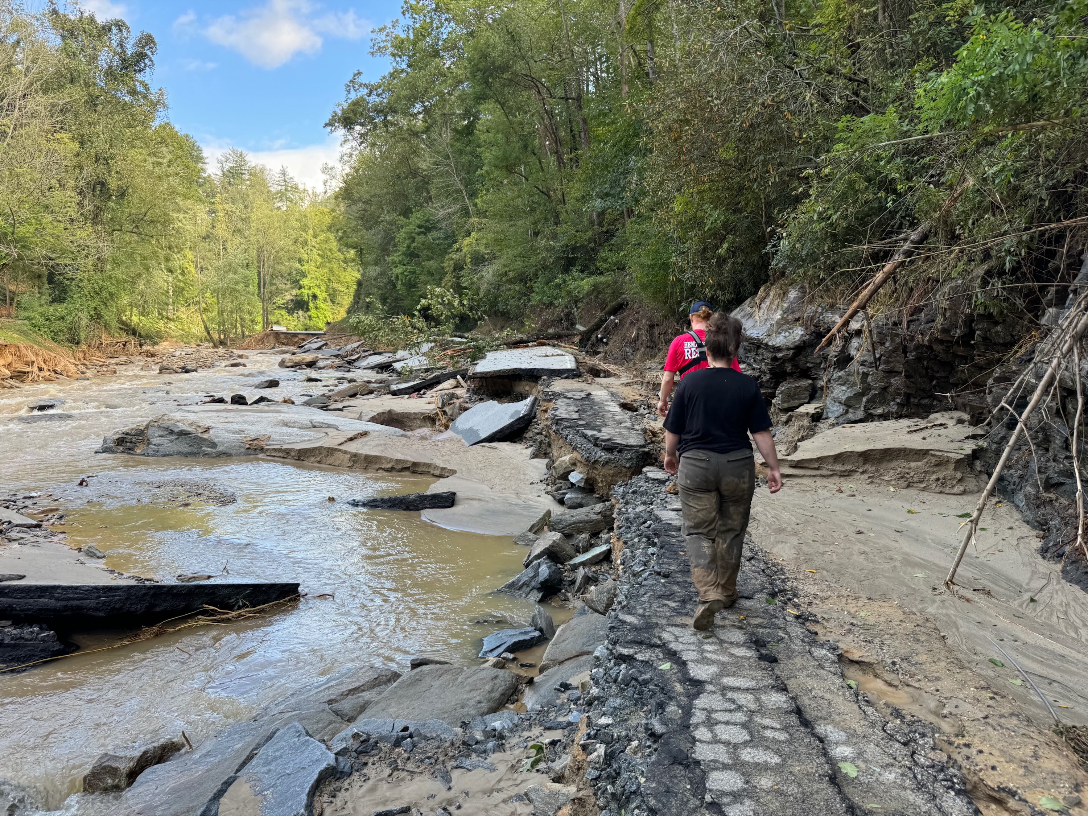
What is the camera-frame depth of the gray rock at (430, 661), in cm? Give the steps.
Opposite edges: (410, 666), (448, 661)
Real span across the view: about 29.6 cm
Span in pixels = sqrt((448 - 410)^2 + (666 - 661)^2) = 38 px
Focal length: about 650 px
Depth = focal length * real span / span in pixels = 650 * 29.6 / 38 = 506.3 cm
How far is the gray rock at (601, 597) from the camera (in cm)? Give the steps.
Opposite edges: (613, 580), (594, 611)
Real span across the view: about 30.2 cm
Span in pixels = sqrt((613 - 594)^2 + (611 - 580)^2) = 36 px
Depth = focal length * real span / span in pixels = 650 * 30.2 / 36 = 545.3 cm
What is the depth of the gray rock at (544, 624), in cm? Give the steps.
Opposite edges: (533, 614), (555, 632)
Real span across the view: about 23.9 cm
Span in pixels = sqrt((555 - 533)^2 + (632 - 614)^2) = 28 px
Depth = focal length * real span / span in pixels = 650 * 23.9 / 28 = 554.8 cm
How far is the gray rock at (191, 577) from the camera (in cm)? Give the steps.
Opposite edges: (175, 579), (213, 575)
Real span across the view: about 36.1 cm
Span in pixels = sqrt((213 - 175)^2 + (579 - 575)^2) = 38 px
Depth = focal length * real span / span in pixels = 650 * 36.1 / 38 = 617.5 cm
